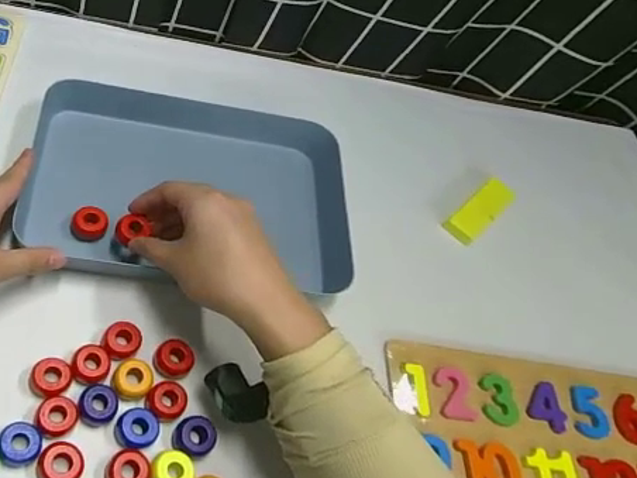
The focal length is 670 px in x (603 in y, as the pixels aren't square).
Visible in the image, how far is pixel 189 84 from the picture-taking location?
0.617m

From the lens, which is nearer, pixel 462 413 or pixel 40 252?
pixel 40 252

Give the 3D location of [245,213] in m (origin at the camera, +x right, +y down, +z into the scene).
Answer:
(-0.047, -0.018, 0.452)

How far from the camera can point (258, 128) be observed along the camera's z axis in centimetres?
62.3

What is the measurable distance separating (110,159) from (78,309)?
15.0 centimetres

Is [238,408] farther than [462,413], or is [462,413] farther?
[462,413]

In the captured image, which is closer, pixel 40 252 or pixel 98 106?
pixel 40 252

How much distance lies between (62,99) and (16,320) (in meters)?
0.217

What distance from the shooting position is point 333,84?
709mm

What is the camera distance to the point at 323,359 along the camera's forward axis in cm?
41.1

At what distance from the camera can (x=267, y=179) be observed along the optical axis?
2.000 ft

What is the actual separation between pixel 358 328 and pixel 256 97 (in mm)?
248

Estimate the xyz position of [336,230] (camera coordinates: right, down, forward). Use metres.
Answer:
(0.015, -0.009, 0.611)

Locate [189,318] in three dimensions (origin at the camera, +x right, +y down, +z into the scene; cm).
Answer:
(-9.8, 6.9, 52.7)

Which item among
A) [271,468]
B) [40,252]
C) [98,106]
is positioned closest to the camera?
[40,252]

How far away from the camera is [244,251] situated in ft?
1.414

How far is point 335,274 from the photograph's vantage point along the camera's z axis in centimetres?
59.5

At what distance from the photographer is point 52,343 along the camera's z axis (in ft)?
1.540

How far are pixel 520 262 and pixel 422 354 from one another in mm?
166

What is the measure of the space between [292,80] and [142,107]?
0.173 m

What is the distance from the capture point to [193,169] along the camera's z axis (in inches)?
22.96

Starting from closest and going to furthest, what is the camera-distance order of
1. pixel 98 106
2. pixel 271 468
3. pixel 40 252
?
1. pixel 40 252
2. pixel 271 468
3. pixel 98 106

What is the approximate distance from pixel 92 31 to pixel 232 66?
5.86 inches
